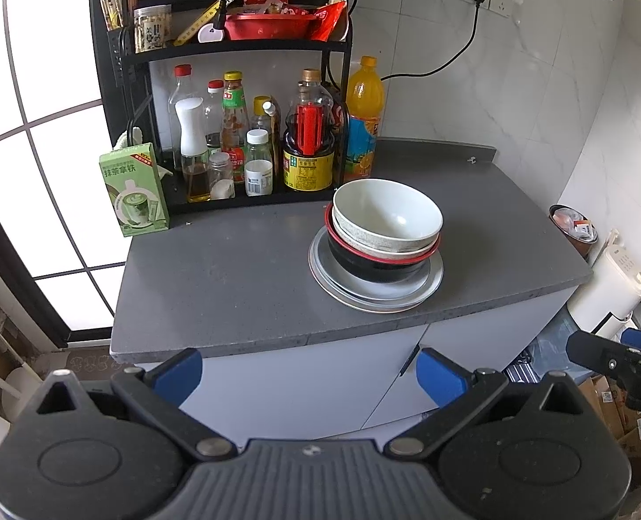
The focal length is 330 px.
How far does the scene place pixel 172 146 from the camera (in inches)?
26.30

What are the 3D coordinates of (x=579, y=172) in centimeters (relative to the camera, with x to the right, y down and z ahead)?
(110.8, -38.8, 103.9)

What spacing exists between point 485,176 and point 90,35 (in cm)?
107.5

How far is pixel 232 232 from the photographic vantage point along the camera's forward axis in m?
0.575

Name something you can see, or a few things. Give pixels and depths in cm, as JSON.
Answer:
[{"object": "drink bottle", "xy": [363, 116], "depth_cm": 58.3}, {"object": "red-rimmed black bowl", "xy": [380, 265], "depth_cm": 42.1}, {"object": "carton", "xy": [134, 189], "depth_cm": 48.5}, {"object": "counter", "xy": [226, 278], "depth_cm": 49.4}]

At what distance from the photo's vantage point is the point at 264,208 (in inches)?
24.72

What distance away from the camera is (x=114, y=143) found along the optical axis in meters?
0.638

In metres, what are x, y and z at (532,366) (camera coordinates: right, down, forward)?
(0.738, 0.357, 0.919)

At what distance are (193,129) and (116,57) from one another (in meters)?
0.238

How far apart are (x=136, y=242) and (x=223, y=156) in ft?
0.741

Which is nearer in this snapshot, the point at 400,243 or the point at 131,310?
the point at 400,243

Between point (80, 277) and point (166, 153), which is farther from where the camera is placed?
point (80, 277)

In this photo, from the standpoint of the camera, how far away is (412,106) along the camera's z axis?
769 millimetres

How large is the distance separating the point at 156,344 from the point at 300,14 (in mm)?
570

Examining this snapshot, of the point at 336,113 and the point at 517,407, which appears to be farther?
the point at 336,113

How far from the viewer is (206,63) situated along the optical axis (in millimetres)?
578

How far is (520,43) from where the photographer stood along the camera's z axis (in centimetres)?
65.6

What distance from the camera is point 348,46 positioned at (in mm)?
476
